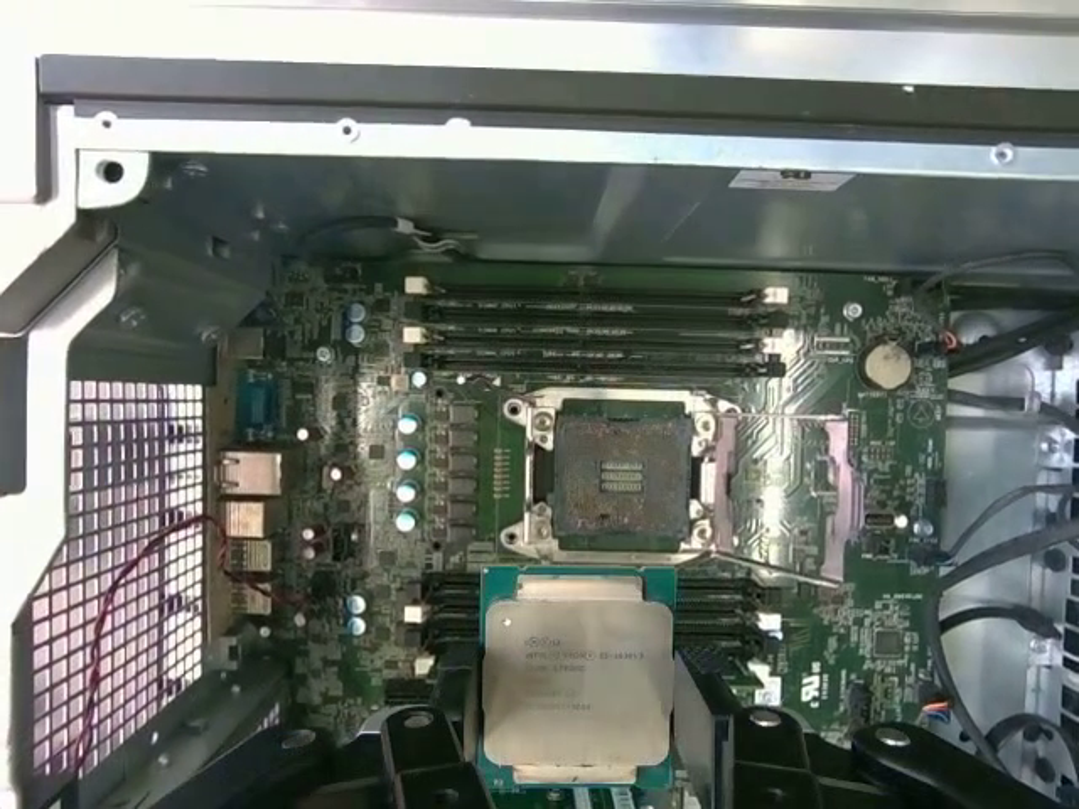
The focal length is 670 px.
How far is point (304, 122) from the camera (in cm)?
13.8
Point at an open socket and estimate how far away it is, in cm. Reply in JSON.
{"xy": [622, 474], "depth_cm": 28.9}
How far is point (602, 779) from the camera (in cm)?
15.3
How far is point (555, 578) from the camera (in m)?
0.160
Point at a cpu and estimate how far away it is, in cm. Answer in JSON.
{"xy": [577, 680], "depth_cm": 15.1}
